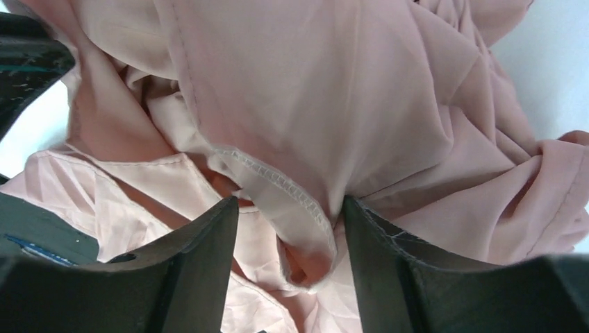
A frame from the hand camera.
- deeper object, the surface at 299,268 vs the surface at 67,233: The surface at 67,233.
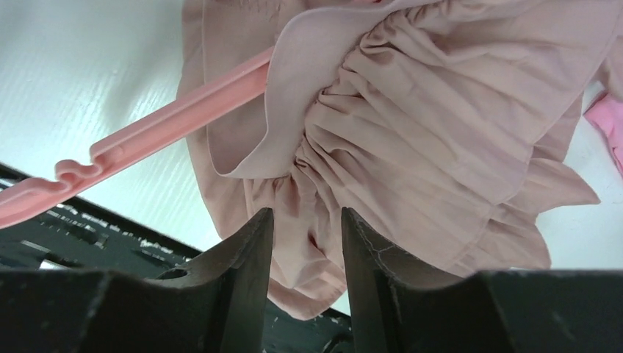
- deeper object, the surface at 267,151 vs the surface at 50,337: The surface at 267,151.
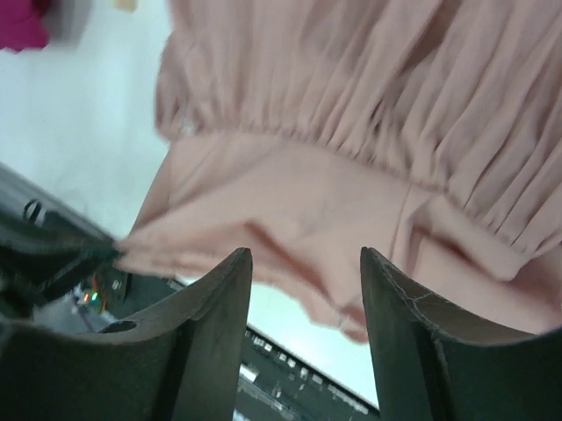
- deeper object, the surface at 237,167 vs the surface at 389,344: The surface at 237,167.
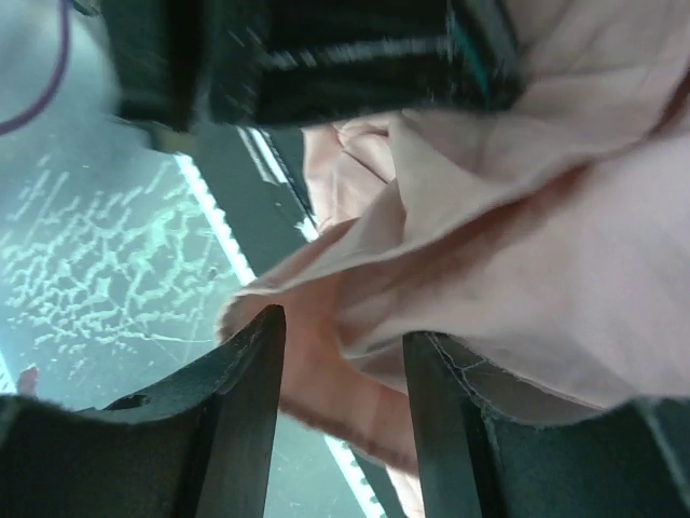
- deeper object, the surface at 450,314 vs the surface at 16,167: The surface at 16,167.
